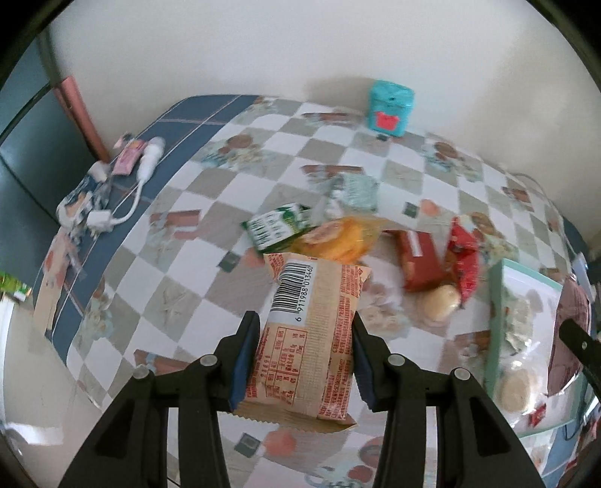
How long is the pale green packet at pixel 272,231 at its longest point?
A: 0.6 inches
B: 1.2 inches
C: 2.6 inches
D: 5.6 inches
C
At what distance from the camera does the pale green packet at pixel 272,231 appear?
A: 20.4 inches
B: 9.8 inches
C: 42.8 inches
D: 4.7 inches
B
